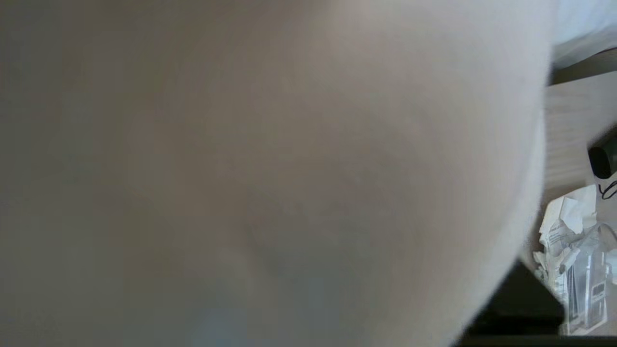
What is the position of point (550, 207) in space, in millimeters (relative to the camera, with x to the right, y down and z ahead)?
(287, 38, 369)

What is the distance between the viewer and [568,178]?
0.41m

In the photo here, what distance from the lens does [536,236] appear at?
37.3 cm

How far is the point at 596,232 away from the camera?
409 mm

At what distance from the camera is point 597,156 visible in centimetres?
43.3

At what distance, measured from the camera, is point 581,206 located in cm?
39.5

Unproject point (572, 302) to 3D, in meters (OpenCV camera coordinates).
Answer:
(0.324, 0.156, 0.383)

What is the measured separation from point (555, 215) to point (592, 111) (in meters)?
0.18

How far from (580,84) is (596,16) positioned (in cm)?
14.9

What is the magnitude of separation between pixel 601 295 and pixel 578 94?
26.6cm

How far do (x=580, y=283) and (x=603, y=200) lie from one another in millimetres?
142

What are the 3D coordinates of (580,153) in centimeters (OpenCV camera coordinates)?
(37.2, -3.1, 42.6)

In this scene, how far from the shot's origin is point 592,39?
1.128 feet

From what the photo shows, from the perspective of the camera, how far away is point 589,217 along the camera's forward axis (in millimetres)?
413

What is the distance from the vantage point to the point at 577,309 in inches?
15.24

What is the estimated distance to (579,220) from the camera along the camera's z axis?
390 mm
